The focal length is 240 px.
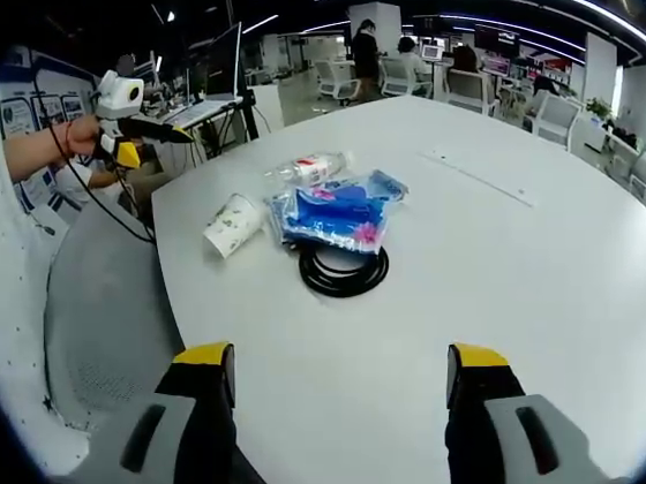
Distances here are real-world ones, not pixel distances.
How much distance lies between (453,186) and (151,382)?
0.563 meters

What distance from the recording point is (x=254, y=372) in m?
0.219

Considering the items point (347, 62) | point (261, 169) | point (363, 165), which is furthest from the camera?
point (347, 62)

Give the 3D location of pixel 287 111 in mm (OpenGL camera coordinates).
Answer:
(-604, 2161, -3598)

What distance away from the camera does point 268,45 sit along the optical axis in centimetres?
404.7

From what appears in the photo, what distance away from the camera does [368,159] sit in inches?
19.89

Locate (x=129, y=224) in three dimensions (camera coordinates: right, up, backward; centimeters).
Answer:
(-38.4, 3.3, -37.0)

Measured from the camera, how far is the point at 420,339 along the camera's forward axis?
222 mm

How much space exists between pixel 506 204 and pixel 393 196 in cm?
22.4

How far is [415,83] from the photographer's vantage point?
2.351 m

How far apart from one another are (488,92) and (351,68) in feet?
7.272

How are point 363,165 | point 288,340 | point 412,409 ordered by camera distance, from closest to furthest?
point 412,409, point 288,340, point 363,165

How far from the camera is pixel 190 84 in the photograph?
3.460 ft

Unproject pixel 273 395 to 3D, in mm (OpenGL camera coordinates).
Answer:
(-49, -150, -200)

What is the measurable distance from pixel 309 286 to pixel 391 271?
0.333ft

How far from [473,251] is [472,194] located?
15.2 cm

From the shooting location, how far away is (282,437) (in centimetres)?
16.8

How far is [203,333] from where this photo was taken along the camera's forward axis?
25.6 centimetres

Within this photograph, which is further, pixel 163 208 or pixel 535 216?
pixel 163 208

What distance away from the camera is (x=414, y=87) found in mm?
2369

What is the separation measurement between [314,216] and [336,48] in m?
5.938

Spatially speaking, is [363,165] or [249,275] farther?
[363,165]

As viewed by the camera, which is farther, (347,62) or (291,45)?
(291,45)
